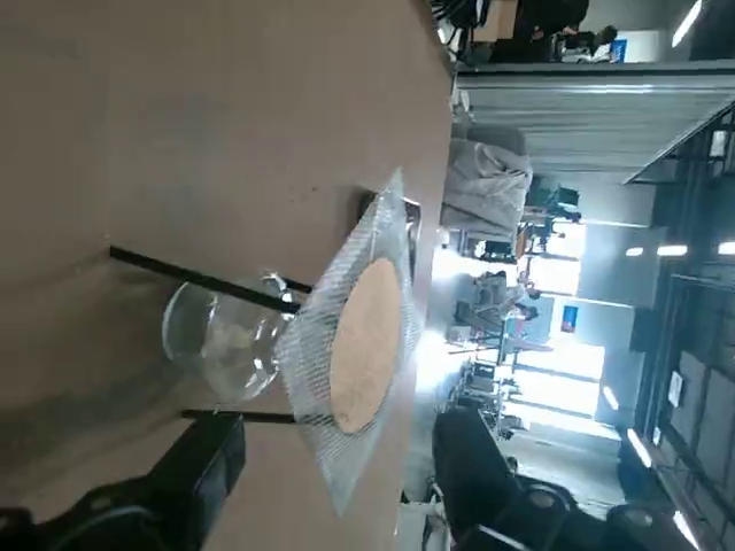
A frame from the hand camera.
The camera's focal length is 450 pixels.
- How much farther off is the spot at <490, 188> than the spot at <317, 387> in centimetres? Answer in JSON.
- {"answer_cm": 151.8}
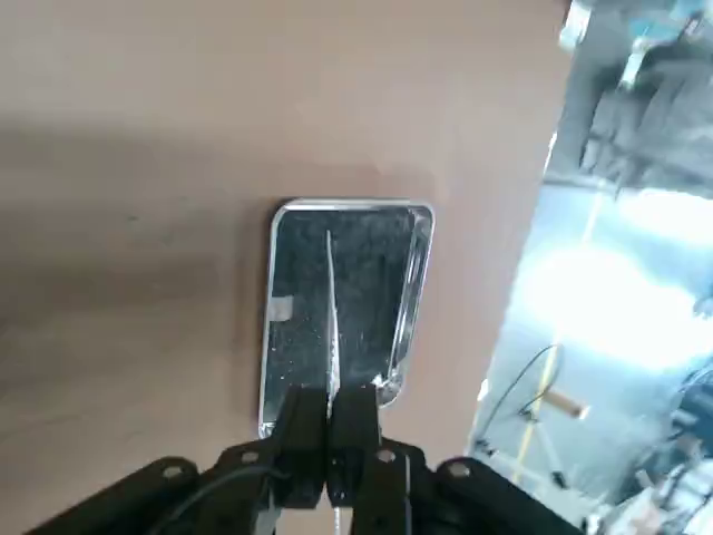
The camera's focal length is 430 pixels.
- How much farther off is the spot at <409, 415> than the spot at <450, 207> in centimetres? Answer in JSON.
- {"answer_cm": 9.1}
